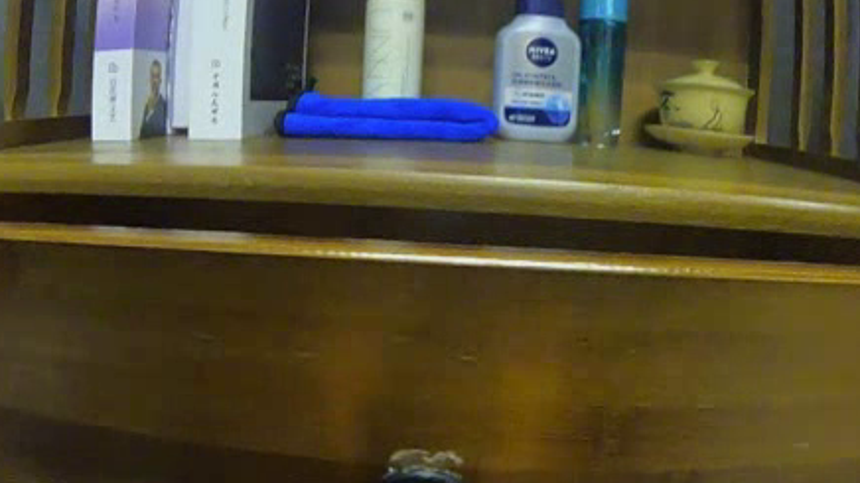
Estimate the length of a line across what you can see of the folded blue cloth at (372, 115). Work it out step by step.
Real size ~ 14.0 cm
Edge pixels: (283, 114), (496, 118)
Size in pixels = sqrt((496 - 283)**2 + (118 - 114)**2) = 213 px
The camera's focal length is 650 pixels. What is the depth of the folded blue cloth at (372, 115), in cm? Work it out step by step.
Depth = focal length * real size / size in pixels = 650 * 14.0 / 213 = 42.7 cm
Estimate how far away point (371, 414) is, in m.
0.15
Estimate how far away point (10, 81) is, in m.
0.33
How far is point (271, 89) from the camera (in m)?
0.42
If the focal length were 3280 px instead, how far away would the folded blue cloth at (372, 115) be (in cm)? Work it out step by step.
Depth = focal length * real size / size in pixels = 3280 * 14.0 / 213 = 215.6 cm
